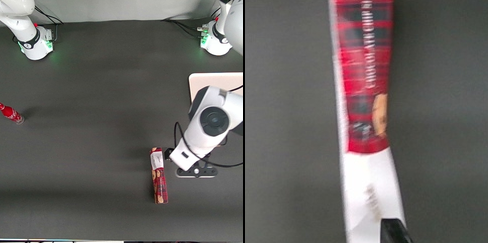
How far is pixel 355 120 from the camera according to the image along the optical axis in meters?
0.278

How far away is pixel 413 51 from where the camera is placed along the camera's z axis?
37.0 centimetres

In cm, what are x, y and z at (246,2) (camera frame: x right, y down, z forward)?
(-10.8, -10.8, 33.6)

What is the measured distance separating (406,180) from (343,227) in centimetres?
7.4

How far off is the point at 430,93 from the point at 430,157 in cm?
6.0

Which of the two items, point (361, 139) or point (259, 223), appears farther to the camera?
point (259, 223)

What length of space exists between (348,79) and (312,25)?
9.9 centimetres

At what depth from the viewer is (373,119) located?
27.9 cm

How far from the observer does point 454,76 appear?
37.9 cm

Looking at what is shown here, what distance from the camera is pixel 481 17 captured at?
0.377 m

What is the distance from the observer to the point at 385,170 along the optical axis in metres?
0.282

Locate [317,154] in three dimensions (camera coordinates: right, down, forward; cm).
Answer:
(-4.6, 3.1, 36.5)

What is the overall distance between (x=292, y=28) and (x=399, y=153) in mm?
152

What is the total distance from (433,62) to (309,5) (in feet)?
0.408

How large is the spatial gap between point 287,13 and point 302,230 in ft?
0.665

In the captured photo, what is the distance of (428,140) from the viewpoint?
0.382m

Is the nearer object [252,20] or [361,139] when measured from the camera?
[361,139]

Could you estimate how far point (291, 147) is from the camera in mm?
360

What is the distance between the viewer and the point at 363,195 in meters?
0.277

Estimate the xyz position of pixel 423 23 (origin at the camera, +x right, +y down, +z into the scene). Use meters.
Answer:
(0.051, -0.090, 0.369)
